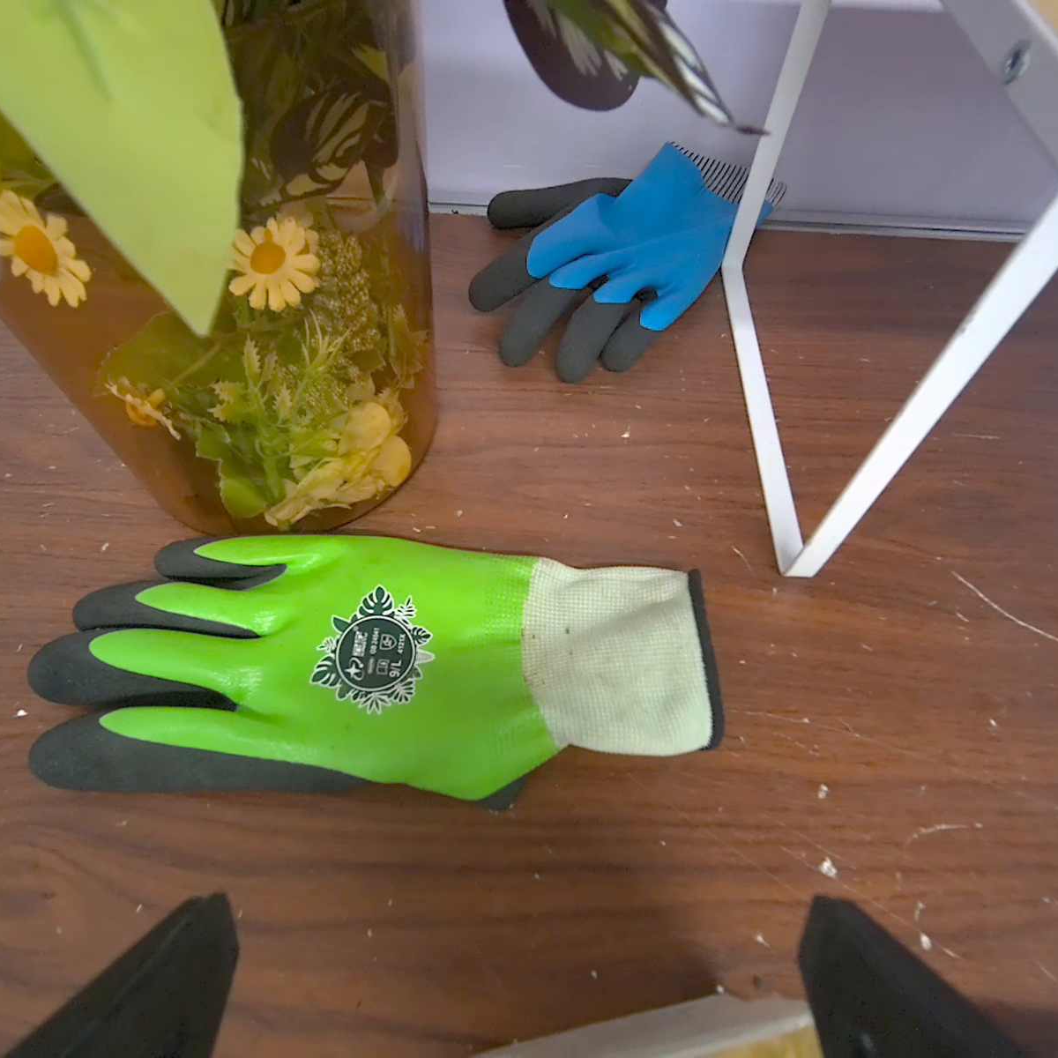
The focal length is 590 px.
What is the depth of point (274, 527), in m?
0.25
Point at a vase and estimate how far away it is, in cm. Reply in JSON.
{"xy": [271, 420], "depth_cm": 20.6}
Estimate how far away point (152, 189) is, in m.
0.06
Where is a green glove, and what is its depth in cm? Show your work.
Pixel: (318, 663)
Edges: (37, 655), (716, 683)
Size in the image = √((716 − 37)² + (683 − 655)²) = 680 px
Actual size ≈ 24.0 cm
Depth = focal length × actual size ÷ size in the image = 590 × 24.0 ÷ 680 = 20.8 cm
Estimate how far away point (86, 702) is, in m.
0.21
